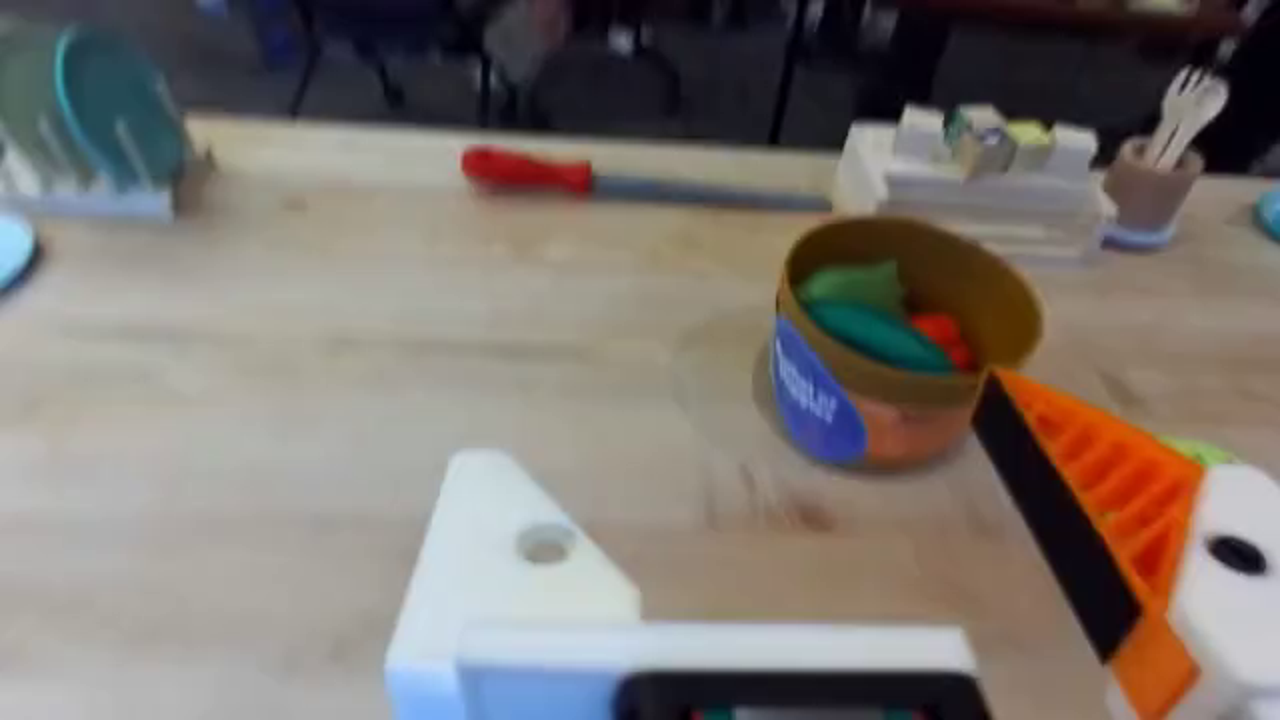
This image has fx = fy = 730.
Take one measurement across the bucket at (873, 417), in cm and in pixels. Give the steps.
Real size ≈ 14.8 cm
Edge pixels: (891, 467), (919, 222)
Size in the image = √((919 − 891)² + (467 − 222)²) = 247 px
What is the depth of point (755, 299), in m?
0.53
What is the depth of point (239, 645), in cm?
33.8
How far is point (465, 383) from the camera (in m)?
0.46
